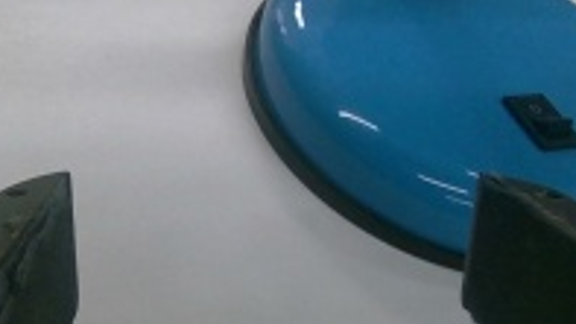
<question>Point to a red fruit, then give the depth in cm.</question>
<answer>I can't spot any red fruit.</answer>
<question>Give a pixel on a small black rocker switch, and its distance along the optical axis in cm.</question>
<answer>(542, 121), 19.3cm</answer>
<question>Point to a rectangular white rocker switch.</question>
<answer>I don't see any rectangular white rocker switch in this image.</answer>
